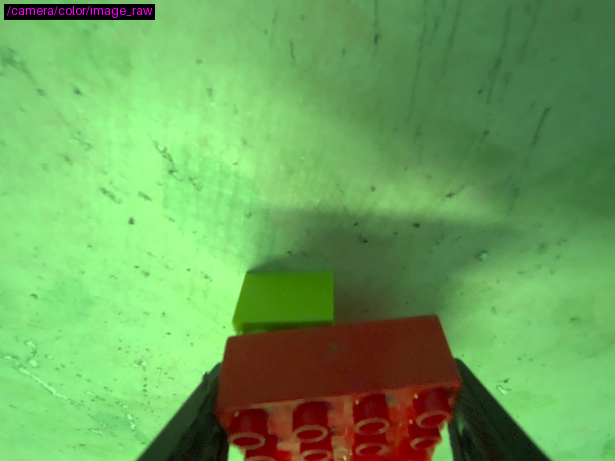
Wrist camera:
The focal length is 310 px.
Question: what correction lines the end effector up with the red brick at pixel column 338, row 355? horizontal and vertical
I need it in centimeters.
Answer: 0.2 centimeters right, then 1.8 centimeters up.

